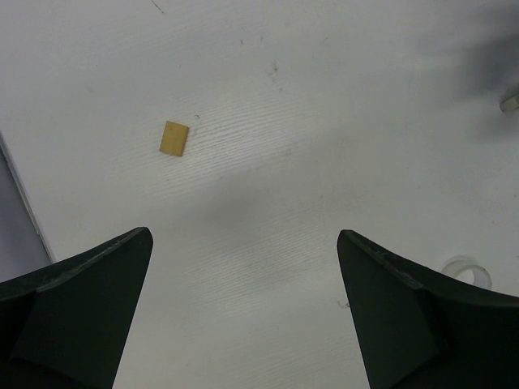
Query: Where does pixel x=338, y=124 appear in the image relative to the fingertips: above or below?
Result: Above
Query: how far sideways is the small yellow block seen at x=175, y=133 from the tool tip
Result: 77 mm to the left
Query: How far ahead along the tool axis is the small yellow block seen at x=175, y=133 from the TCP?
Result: About 174 mm
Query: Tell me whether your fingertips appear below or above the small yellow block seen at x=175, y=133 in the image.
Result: Below
